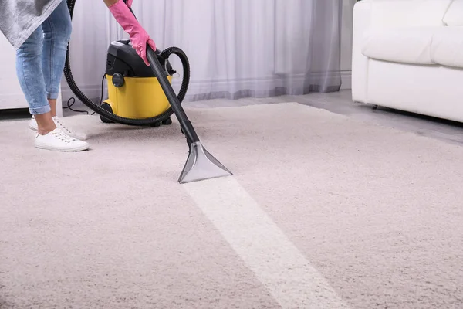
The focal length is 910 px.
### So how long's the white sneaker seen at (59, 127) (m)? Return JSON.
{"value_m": 0.28}

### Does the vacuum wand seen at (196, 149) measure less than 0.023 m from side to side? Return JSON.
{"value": false}

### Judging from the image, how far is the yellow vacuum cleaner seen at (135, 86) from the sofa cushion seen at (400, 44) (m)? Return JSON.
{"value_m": 1.46}

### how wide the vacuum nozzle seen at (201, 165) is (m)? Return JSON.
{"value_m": 0.19}

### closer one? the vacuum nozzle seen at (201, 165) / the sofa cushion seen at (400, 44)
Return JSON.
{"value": "vacuum nozzle"}

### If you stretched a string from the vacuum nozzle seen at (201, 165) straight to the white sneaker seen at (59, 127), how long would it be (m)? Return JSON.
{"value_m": 1.08}

